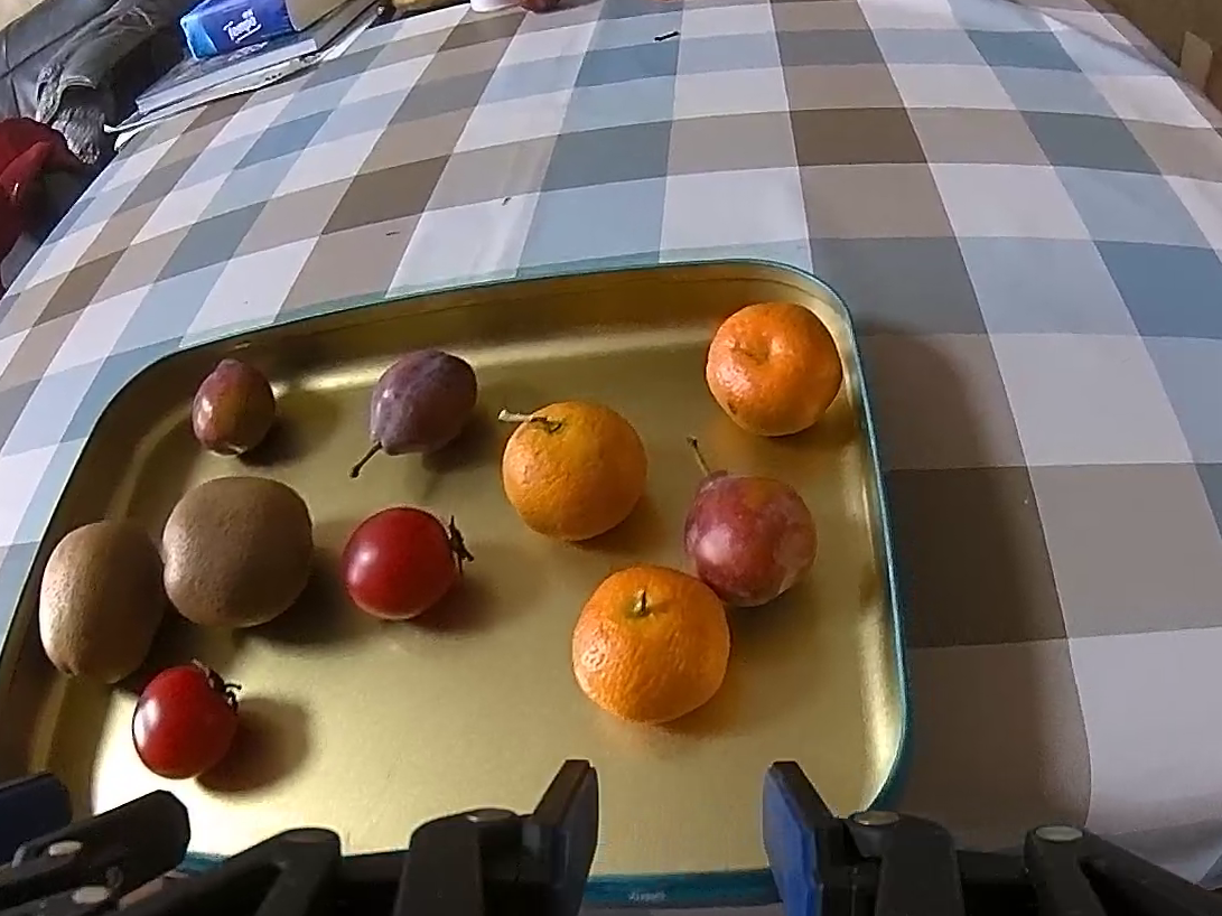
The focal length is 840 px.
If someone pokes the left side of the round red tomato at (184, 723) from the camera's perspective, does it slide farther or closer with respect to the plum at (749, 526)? Closer.
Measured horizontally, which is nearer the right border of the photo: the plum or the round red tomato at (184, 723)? The plum.
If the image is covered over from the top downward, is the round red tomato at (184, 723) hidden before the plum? No.
